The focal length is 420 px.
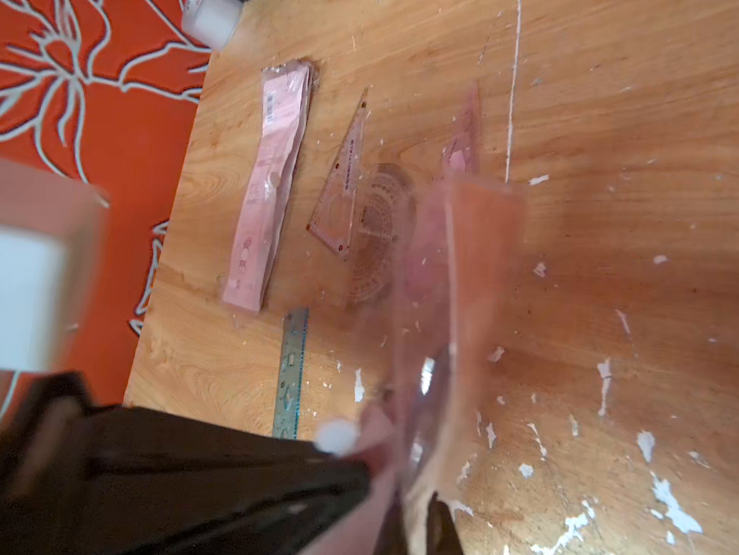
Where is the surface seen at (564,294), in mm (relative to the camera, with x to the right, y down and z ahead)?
(89, 7, 180)

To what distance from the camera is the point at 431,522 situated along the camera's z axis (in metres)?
0.09

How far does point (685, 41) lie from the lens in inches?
6.44

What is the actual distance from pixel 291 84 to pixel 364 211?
176 millimetres

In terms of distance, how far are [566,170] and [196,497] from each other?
19.0 cm

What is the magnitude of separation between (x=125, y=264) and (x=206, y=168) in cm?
20.5

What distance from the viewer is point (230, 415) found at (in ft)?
1.27

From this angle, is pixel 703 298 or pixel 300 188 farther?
pixel 300 188

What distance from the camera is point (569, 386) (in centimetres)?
16.9

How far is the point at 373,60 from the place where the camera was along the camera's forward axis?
33.8 centimetres

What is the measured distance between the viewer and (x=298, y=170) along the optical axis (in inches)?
15.39

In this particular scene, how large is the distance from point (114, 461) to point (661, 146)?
0.22 meters

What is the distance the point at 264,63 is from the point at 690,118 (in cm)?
45.8

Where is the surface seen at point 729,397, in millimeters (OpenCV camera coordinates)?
(123, 38, 128)

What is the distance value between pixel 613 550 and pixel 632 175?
0.459 feet

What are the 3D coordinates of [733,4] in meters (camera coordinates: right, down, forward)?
(0.145, -0.102, 0.153)

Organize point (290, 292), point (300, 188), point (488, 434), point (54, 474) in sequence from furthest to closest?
point (300, 188)
point (290, 292)
point (488, 434)
point (54, 474)

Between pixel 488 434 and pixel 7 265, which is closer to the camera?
pixel 7 265

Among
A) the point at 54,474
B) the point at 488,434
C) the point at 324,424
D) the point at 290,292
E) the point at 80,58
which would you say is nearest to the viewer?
the point at 54,474

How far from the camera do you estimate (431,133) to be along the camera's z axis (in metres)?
0.27

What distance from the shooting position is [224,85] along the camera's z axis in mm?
591

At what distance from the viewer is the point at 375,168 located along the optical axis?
0.998 ft

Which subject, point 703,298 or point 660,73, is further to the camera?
point 660,73
